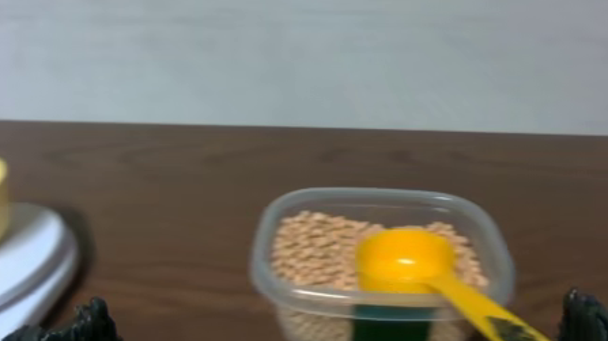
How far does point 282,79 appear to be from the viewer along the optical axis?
59.7 cm

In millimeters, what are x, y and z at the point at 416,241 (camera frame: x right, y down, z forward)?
(74, 46, 284)

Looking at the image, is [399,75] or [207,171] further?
[399,75]

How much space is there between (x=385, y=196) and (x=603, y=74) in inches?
17.28

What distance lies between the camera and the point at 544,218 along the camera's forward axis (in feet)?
1.372

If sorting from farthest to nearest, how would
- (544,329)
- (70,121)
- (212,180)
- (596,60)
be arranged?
(70,121)
(596,60)
(212,180)
(544,329)

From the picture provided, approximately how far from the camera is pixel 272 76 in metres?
0.596

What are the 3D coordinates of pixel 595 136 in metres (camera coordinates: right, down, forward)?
(0.405, -0.048, 0.590)

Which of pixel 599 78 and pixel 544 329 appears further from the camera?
pixel 599 78

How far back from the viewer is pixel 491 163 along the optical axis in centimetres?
52.4

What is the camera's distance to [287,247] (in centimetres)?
29.8

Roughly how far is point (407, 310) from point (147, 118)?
0.508 m

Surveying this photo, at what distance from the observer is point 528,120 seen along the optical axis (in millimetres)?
605

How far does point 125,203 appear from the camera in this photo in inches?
18.29

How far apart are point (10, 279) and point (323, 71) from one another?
0.415m

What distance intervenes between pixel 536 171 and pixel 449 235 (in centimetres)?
25.9

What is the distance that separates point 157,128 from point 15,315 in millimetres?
373

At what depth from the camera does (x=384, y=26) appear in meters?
0.556

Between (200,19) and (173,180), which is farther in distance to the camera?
(200,19)

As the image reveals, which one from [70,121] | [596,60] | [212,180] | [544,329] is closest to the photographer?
[544,329]

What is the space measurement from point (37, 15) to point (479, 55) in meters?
0.565

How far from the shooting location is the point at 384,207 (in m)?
0.330

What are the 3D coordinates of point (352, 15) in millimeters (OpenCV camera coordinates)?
(62, -192, 552)
